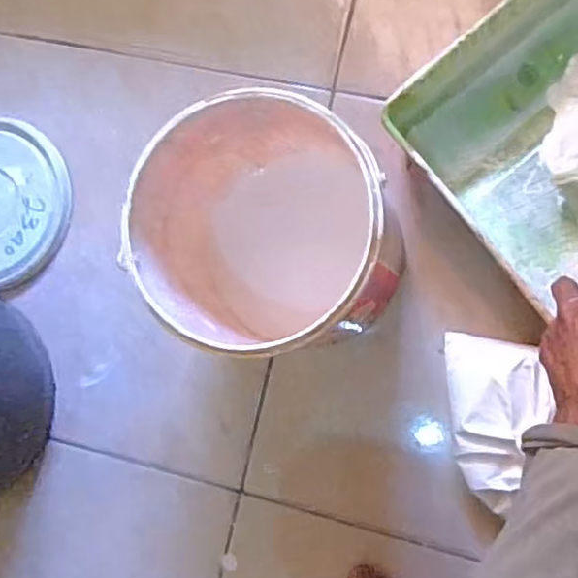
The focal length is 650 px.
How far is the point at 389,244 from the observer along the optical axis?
0.596m

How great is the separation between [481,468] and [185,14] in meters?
0.527

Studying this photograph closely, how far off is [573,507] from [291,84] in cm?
45.7

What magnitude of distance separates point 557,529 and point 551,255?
0.861ft

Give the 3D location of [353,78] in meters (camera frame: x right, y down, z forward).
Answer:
(0.066, -0.207, 0.641)

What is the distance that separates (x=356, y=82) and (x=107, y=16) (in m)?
0.273

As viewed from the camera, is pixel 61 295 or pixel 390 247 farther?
pixel 61 295

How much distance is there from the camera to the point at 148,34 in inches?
27.27

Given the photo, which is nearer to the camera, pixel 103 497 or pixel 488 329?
pixel 488 329

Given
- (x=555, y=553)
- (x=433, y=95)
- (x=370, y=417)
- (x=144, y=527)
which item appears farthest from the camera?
(x=144, y=527)

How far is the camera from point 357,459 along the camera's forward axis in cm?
60.9

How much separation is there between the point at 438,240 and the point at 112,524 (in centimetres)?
42.7

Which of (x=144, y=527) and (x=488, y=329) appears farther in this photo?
(x=144, y=527)

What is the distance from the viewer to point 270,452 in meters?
0.633

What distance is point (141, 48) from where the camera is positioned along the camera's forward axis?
0.690 m

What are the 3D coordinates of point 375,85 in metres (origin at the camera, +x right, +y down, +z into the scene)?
(0.088, -0.199, 0.638)

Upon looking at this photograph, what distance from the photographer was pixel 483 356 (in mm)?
562

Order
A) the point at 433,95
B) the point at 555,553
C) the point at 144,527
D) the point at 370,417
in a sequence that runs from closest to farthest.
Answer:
the point at 555,553, the point at 433,95, the point at 370,417, the point at 144,527

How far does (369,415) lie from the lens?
23.88 inches

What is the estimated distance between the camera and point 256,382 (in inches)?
25.00

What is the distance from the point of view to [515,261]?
0.549 meters

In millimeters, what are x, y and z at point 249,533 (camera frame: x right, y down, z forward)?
(-35, 236, 635)

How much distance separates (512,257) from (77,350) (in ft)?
1.432
